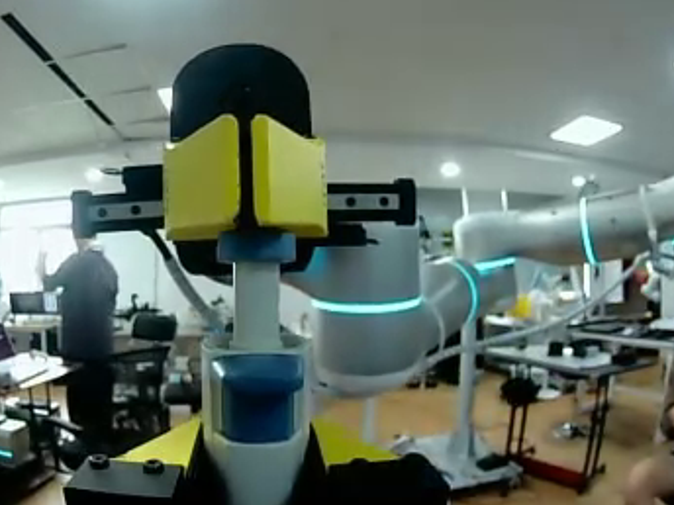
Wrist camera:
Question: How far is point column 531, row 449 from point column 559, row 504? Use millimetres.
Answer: ~784 mm

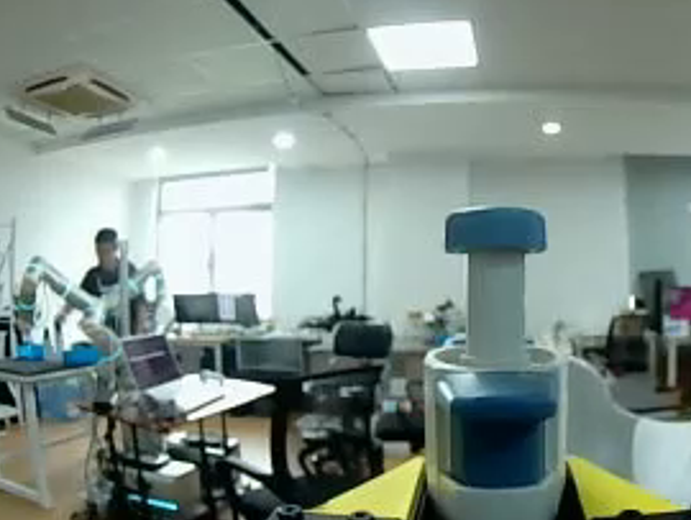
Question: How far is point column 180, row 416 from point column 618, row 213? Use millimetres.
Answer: ~4539 mm

